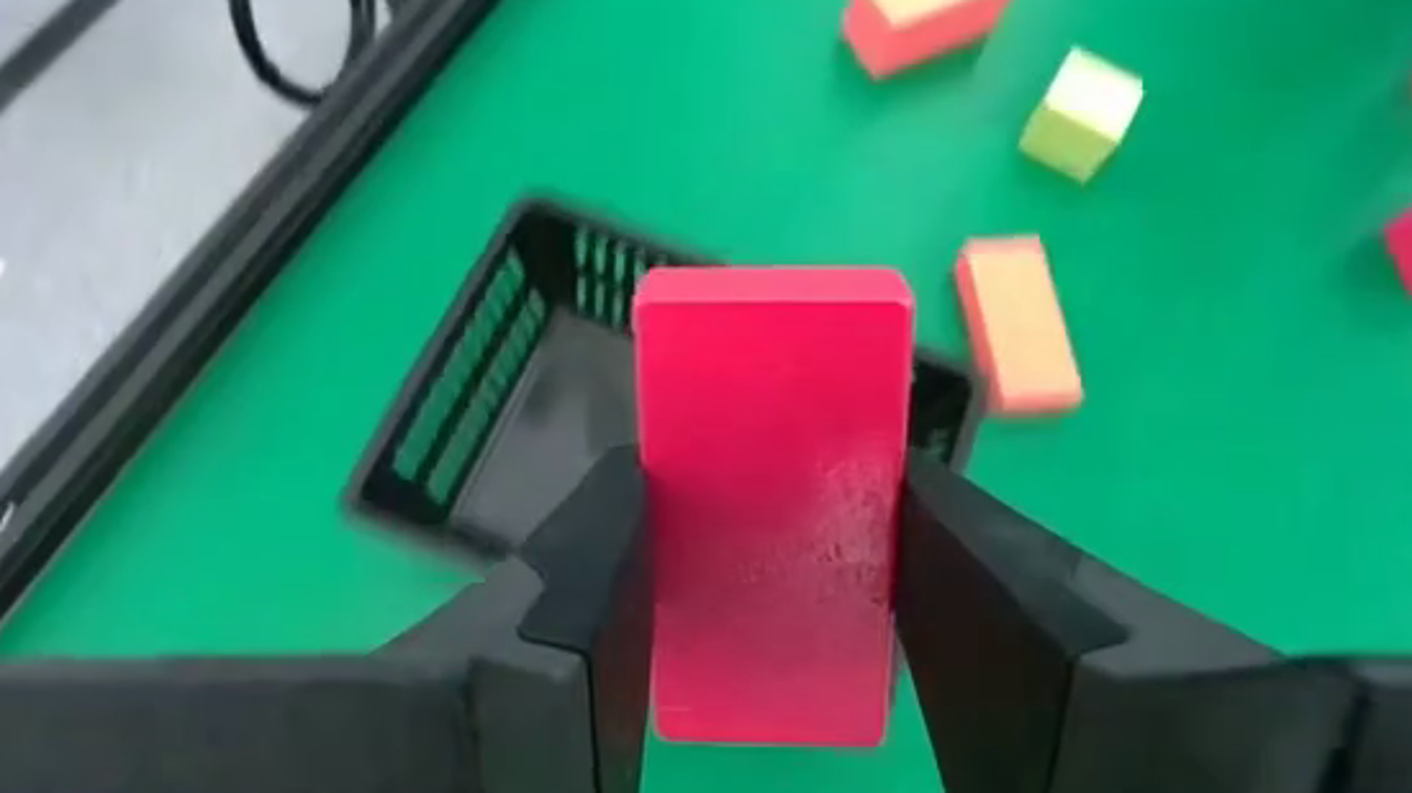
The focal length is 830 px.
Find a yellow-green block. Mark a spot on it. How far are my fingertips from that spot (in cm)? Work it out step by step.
Where the fingertips would meet: pixel (774, 500), depth ≈ 11.0 cm
Yellow-green block: pixel (1092, 101), depth ≈ 30.6 cm
Forward = object depth − fingertip depth = 30.6 − 11.0 = 19.6 cm
Right of the fingertips ≈ 13.6 cm
Down from the fingertips ≈ -11.3 cm
Total distance = √(forward² + right² + down²) = √(19.6² + 13.6² + (-11.3)²) = 26.4 cm
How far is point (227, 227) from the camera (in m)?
0.289
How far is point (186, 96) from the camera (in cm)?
137.8
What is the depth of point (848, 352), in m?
0.092
